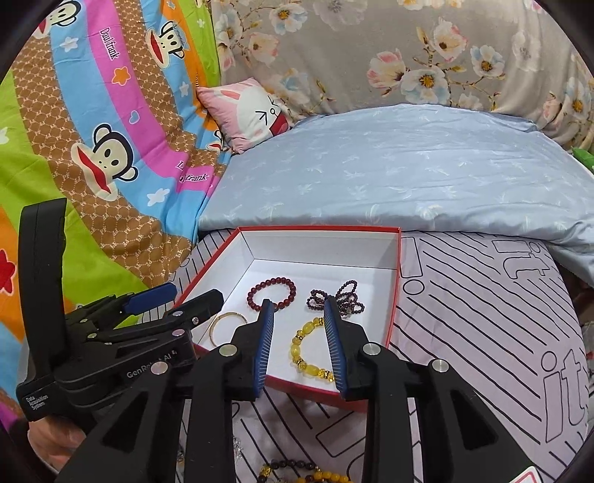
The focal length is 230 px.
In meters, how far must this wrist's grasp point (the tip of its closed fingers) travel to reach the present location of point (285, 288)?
0.175

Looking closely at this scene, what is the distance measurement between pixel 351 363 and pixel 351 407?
0.423 ft

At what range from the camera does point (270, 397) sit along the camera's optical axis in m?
0.193

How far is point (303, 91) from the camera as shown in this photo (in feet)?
2.914

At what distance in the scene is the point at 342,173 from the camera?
0.451 meters

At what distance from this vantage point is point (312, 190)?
421 millimetres

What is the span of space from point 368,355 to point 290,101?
3.783ft

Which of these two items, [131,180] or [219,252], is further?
[131,180]

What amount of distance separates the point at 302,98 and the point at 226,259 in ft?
3.124

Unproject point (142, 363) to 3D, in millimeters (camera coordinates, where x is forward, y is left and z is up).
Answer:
(82, 75, -54)

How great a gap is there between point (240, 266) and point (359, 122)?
2.461 ft

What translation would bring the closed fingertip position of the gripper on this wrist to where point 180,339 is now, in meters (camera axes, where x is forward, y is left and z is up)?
(-0.029, 0.061, -0.009)

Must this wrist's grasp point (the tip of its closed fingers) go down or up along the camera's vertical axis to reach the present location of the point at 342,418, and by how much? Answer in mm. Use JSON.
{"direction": "down", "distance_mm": 111}

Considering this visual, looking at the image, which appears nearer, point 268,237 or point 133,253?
point 268,237

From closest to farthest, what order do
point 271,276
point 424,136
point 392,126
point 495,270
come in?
1. point 495,270
2. point 271,276
3. point 424,136
4. point 392,126

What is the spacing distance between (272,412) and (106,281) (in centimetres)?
36.8

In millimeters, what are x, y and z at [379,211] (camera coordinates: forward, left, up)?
(320, -119, 56)

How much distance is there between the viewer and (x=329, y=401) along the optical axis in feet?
0.515

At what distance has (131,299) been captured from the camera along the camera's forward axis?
160mm

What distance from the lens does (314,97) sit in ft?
2.956

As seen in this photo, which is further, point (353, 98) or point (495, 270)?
point (353, 98)

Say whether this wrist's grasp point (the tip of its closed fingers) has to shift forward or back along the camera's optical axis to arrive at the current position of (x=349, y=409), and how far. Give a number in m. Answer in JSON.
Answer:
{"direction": "forward", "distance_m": 0.035}

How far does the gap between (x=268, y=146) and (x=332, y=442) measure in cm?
86.2

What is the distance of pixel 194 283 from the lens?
26.7 cm

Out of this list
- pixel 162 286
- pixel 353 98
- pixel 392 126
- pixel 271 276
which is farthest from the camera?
pixel 353 98

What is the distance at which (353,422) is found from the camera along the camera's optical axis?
0.155 m

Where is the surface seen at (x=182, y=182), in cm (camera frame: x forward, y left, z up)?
(55.9, 32.0, 18.6)
